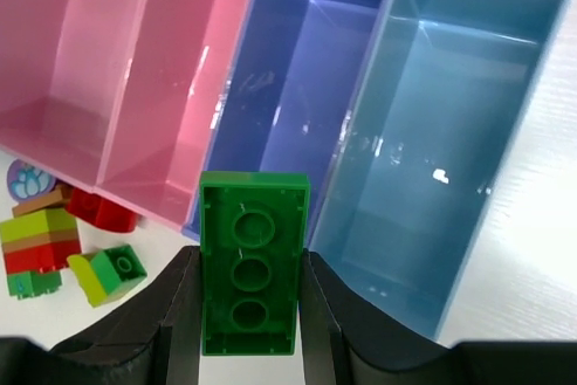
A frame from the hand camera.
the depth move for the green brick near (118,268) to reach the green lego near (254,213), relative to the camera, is closer
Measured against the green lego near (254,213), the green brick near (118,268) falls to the left in the image.
